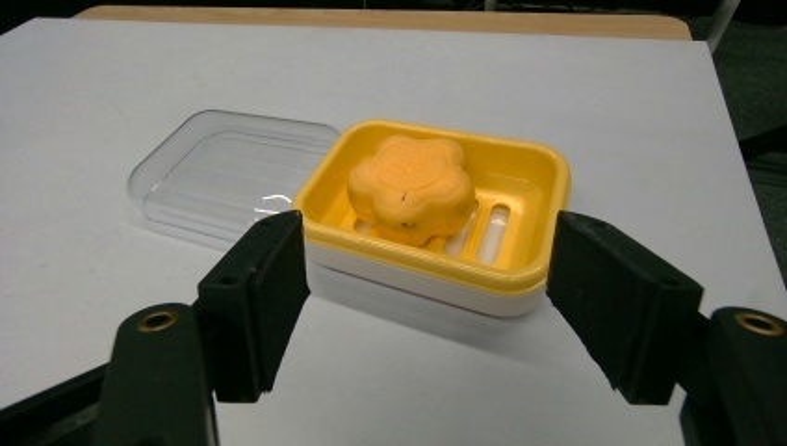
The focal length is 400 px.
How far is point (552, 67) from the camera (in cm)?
32.5
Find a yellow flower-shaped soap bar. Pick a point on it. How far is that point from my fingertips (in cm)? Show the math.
Where the fingertips would meet: at (424, 253), depth ≈ 11.2 cm
Yellow flower-shaped soap bar: at (411, 190), depth ≈ 18.7 cm
Ahead = object depth - fingertip depth = 18.7 - 11.2 = 7.5 cm
Right of the fingertips ≈ 0.0 cm
Down from the fingertips ≈ -2.4 cm
Straight-line distance = √(ahead² + right² + down²) = √(7.5² + 0.0² + (-2.4)²) = 7.9 cm
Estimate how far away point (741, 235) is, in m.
0.208
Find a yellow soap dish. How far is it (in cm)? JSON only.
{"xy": [476, 270], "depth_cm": 16.8}
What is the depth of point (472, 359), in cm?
18.0
